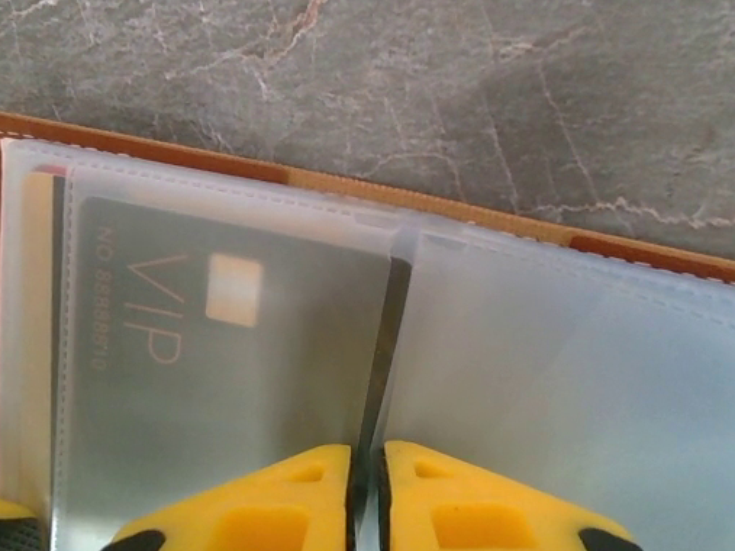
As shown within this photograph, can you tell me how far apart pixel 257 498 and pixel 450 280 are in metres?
0.039

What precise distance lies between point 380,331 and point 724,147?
54 mm

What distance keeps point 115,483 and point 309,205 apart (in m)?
0.064

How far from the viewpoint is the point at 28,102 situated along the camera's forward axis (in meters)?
0.101

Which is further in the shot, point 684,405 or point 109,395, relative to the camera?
point 109,395

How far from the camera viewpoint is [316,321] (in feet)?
0.293

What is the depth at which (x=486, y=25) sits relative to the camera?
0.079 metres

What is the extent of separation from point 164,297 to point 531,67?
2.65 inches

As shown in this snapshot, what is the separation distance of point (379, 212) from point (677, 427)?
0.052 metres

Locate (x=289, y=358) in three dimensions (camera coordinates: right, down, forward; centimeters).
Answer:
(-1.3, 1.3, 9.2)

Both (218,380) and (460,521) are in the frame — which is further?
(218,380)

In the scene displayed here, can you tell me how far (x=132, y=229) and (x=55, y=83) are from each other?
32mm

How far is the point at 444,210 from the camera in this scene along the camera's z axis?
0.086 metres

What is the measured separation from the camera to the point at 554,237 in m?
0.082

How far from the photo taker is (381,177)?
0.088 metres

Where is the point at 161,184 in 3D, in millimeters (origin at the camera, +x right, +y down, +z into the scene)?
(-33, -14, 90)

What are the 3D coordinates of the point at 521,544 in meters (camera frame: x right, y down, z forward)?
(0.018, 0.032, 0.069)

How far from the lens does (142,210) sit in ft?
0.299

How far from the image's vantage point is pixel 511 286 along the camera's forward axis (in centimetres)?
8.2

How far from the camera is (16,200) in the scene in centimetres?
9.7

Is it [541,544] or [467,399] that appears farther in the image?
[467,399]
